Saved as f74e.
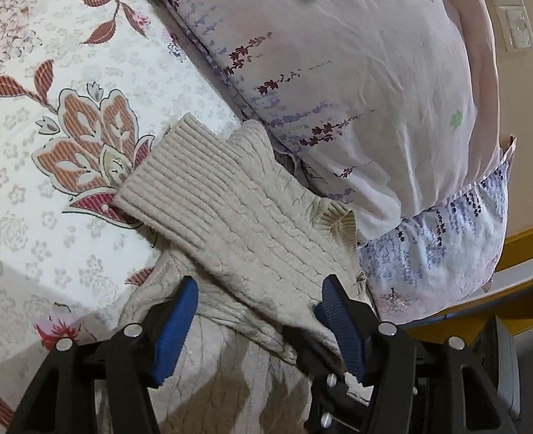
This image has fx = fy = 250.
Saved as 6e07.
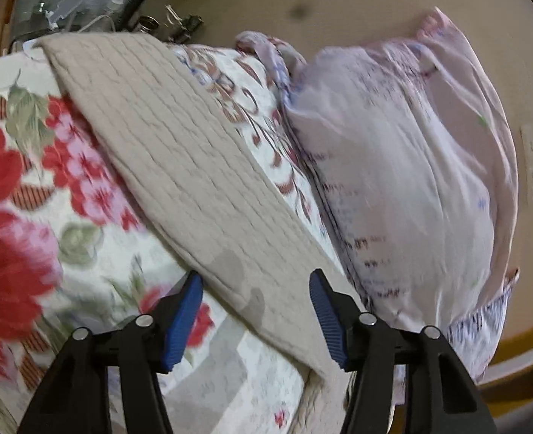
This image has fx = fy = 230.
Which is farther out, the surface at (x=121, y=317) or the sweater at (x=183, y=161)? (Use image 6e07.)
the sweater at (x=183, y=161)
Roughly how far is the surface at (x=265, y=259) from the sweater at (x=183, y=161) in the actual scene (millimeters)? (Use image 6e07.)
86 millimetres
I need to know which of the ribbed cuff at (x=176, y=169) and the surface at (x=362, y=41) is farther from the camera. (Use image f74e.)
the surface at (x=362, y=41)
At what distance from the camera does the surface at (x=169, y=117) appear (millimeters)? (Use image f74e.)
151 millimetres
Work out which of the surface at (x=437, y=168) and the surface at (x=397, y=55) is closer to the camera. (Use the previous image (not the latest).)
the surface at (x=397, y=55)
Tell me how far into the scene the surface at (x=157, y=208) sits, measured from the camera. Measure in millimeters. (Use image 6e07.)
105 millimetres
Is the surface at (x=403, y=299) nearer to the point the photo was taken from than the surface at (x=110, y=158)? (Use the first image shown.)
no
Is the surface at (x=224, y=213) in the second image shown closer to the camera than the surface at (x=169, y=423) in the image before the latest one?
no
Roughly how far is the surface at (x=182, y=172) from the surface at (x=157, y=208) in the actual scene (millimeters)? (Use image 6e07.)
28 millimetres
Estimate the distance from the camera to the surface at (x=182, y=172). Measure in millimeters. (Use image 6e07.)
123 millimetres
